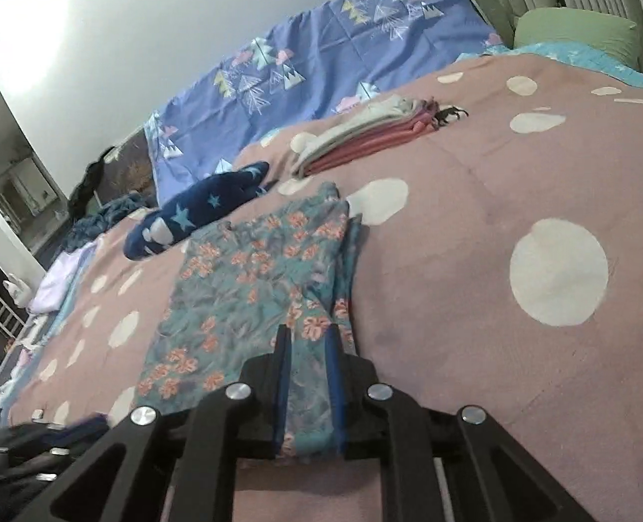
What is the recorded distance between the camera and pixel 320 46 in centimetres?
91.5

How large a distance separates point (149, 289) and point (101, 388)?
0.184 meters

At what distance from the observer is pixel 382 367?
16.3 centimetres

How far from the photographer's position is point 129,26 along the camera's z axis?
0.944 m

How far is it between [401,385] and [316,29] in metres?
1.191

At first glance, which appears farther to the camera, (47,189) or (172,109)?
(47,189)

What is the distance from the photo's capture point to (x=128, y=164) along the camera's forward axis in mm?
1205

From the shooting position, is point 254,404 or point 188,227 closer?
point 254,404

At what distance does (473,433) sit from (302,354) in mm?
127

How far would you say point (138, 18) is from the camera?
925 millimetres

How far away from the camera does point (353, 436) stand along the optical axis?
0.216ft

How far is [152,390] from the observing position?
0.226 meters

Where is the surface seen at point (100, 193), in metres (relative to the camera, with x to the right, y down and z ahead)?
(-1.152, -0.350, 1.271)

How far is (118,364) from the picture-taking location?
32.6 centimetres

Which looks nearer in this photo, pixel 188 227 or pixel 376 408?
pixel 376 408

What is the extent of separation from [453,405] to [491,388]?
20 mm

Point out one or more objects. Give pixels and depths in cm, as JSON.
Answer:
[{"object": "blue patterned sheet", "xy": [304, 67], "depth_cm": 94.9}]

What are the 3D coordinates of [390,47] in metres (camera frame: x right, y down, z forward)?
(0.252, -0.747, 0.865)
